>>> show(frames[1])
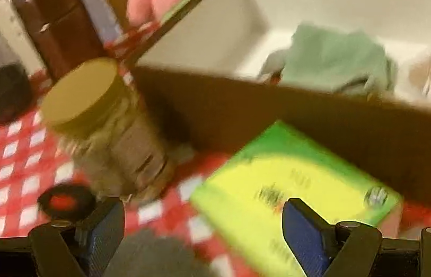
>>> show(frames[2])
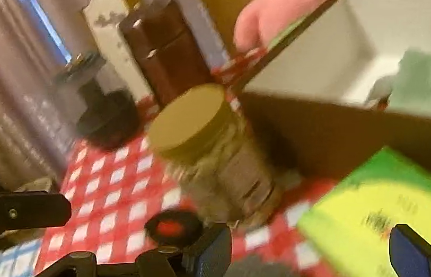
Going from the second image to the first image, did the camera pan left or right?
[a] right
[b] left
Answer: [a] right
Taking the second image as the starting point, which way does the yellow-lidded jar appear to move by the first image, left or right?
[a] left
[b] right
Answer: [a] left
